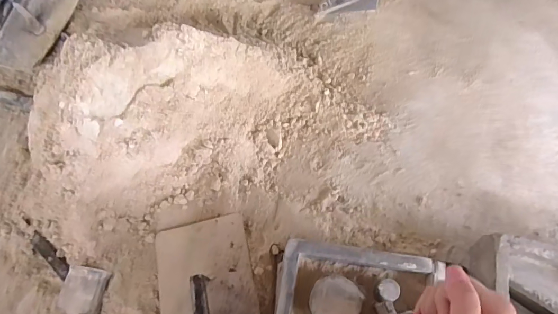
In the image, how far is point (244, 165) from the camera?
737 millimetres

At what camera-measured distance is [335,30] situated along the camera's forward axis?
36.23 inches

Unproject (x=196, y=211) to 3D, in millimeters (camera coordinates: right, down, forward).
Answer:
(-158, 104, 724)

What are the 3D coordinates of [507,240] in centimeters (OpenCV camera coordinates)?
(36.2, 13.3, 59.5)

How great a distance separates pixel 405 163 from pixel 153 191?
1.622 ft

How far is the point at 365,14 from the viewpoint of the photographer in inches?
37.02

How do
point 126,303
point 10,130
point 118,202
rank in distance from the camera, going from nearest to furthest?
point 126,303, point 118,202, point 10,130

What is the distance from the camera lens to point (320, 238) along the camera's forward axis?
66.1 cm

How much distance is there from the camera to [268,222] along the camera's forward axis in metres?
0.69

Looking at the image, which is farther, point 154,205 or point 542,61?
point 542,61

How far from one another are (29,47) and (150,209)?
465 millimetres

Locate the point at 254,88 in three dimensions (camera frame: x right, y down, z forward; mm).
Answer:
(-49, -133, 767)

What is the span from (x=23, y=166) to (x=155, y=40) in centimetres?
37.2

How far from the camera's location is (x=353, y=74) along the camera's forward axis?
0.87 m

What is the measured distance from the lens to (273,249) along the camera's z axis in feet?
2.18

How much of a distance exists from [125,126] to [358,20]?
59.1 centimetres

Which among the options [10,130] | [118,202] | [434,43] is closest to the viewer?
[118,202]

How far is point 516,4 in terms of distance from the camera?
91.7 cm

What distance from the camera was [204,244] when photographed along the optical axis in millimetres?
687

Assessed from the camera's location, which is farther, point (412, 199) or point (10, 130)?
point (10, 130)

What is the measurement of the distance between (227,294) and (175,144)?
289 mm

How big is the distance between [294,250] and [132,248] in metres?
0.31

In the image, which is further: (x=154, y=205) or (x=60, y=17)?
(x=60, y=17)
